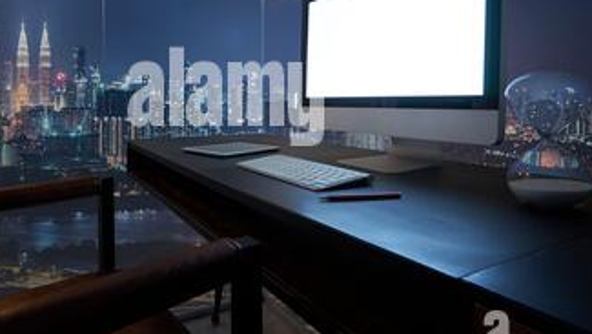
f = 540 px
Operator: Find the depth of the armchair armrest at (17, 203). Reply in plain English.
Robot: The estimated depth of the armchair armrest at (17, 203) from the camera is 105.6 centimetres.
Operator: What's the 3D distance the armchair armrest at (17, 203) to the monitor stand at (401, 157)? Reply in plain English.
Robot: As the crow flies, the armchair armrest at (17, 203) to the monitor stand at (401, 157) is 84.2 centimetres.
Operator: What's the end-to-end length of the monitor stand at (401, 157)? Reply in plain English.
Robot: The physical length of the monitor stand at (401, 157) comes to roughly 22.9 centimetres.
